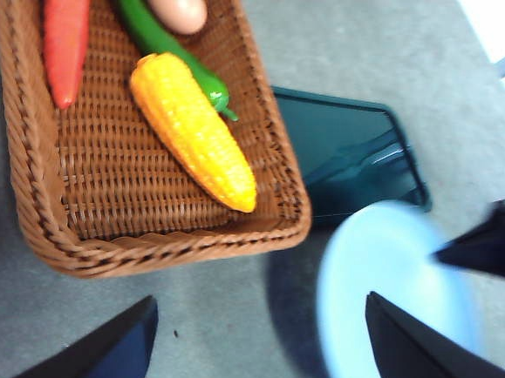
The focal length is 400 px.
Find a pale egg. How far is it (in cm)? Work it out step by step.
Position in the image: (179, 13)
Endpoints: (158, 17), (207, 17)
Apparent span = 207 - 158 = 49 px
True span ≈ 4.5 cm
Distance from the camera = focal length * true span / apparent span = 400 * 4.5 / 49 = 36.7 cm
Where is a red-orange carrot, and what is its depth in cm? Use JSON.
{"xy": [65, 44], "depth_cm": 27.7}
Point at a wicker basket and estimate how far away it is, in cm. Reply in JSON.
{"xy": [30, 174], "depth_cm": 20.9}
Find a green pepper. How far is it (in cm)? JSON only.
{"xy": [165, 44], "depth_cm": 33.4}
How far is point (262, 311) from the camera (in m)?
0.330
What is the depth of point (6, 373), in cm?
22.3
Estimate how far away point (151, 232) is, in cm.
28.5
